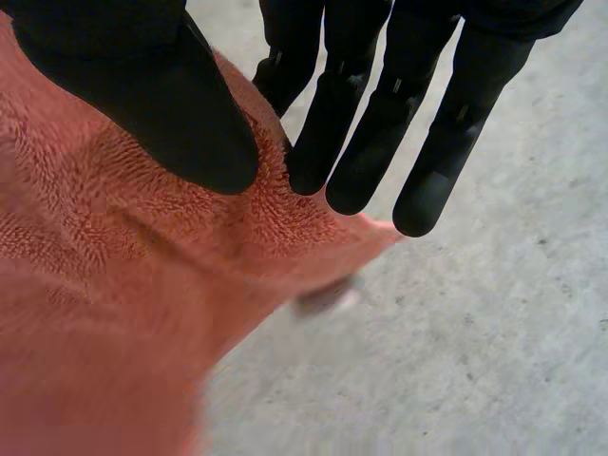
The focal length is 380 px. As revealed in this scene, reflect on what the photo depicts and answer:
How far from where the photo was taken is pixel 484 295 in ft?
1.85

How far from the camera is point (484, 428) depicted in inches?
20.17

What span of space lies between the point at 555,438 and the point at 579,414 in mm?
52

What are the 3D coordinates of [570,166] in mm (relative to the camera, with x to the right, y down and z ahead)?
(467, -101, 642)

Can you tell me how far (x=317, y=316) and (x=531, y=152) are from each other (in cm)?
46.6

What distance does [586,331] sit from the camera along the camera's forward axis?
56.6 cm

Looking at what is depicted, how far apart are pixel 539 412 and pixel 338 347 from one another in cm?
30.1

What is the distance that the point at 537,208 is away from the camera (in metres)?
0.61

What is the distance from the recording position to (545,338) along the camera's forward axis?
0.56 m

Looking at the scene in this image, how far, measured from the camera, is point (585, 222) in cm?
61.4

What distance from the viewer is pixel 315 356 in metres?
0.52

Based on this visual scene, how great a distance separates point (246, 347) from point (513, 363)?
38.7cm

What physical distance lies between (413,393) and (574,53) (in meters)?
0.70

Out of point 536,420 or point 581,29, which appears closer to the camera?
point 536,420

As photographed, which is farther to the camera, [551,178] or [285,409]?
[551,178]

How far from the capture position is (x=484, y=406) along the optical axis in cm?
52.0

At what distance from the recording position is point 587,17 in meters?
0.74

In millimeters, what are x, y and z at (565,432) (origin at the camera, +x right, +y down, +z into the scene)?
(373, 293, 522)

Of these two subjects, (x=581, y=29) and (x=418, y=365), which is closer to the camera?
(x=418, y=365)

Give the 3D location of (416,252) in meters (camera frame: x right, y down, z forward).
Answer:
(0.176, 0.042, 0.570)

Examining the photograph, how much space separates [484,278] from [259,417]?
38.5 centimetres
